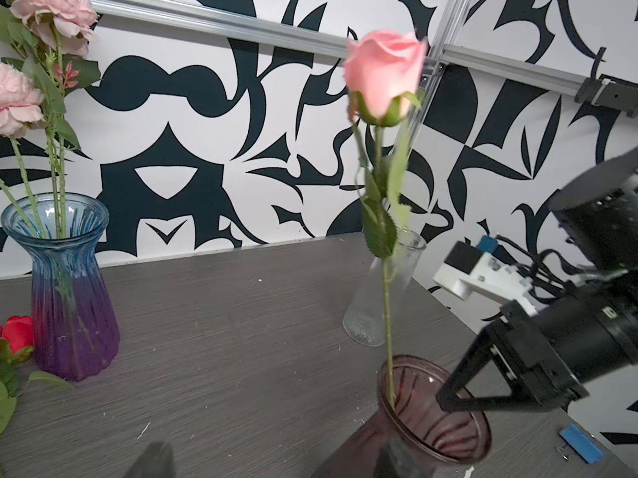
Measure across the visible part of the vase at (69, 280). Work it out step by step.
Actual size ≈ 22.9 cm
Opposite edges: (48, 193), (93, 375)
Size in the image = √((93 − 48)² + (375 − 193)²) = 187 px
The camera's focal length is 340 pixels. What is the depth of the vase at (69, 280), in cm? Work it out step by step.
Depth = focal length × actual size / size in the image = 340 × 22.9 / 187 = 41.6 cm
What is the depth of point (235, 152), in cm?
70.4
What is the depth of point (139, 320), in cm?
57.6
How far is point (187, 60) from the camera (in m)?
0.567
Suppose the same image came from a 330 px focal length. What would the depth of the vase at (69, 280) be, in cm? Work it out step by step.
Depth = focal length × actual size / size in the image = 330 × 22.9 / 187 = 40.4 cm
